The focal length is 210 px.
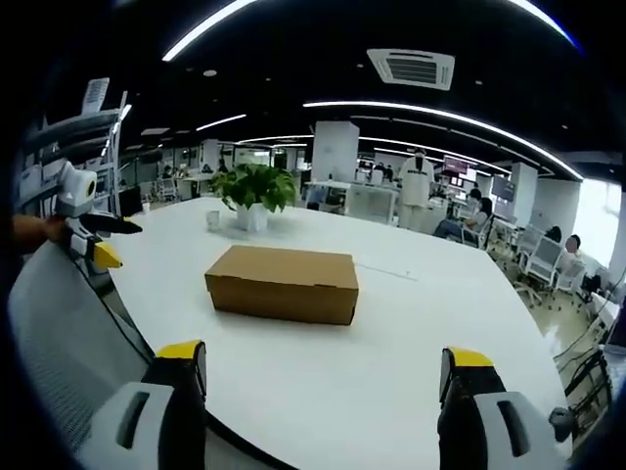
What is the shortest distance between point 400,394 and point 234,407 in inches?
9.61

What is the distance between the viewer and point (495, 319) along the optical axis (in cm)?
39.5

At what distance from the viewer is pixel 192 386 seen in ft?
0.198

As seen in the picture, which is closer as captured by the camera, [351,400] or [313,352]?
[351,400]

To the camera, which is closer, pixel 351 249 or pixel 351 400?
pixel 351 400

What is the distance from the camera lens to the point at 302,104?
12.685ft

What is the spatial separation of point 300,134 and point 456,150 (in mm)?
4867

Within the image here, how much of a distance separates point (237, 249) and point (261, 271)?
12.9 cm

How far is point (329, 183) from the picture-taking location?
3.777 metres

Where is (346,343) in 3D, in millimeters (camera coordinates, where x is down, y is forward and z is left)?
(167, 350, -43)

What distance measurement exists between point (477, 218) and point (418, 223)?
3.113 ft

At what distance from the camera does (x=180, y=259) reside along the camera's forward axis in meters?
0.570

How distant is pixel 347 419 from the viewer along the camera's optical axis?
0.209m

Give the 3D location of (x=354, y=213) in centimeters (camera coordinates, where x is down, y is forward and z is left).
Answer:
(-39.0, 211.6, -32.9)

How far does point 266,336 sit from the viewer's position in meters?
0.347

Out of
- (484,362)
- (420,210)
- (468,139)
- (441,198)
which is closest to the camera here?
(484,362)

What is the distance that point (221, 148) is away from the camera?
532.2cm

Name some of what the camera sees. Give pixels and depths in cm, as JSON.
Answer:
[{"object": "plant", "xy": [251, 191], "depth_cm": 75.9}]
